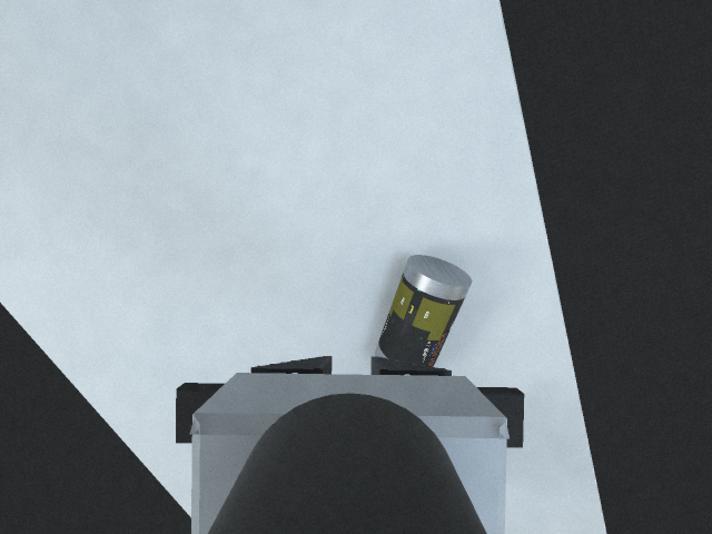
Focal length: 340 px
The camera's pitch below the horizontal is 66°.
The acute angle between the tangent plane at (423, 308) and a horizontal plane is 17°.
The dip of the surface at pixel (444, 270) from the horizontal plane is 90°.
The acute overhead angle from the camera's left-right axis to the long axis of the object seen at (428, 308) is 75°.
